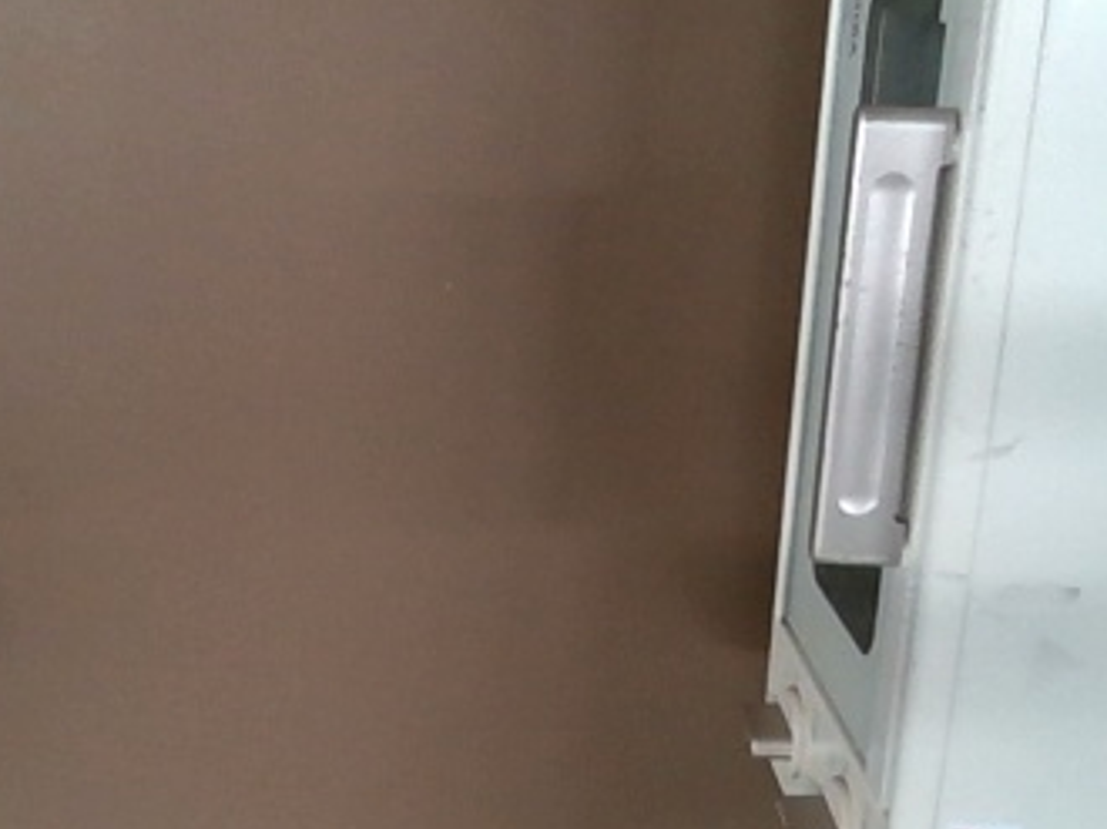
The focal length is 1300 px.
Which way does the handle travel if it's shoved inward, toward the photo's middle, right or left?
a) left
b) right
a) left
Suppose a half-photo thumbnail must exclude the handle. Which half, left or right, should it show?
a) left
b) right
a) left
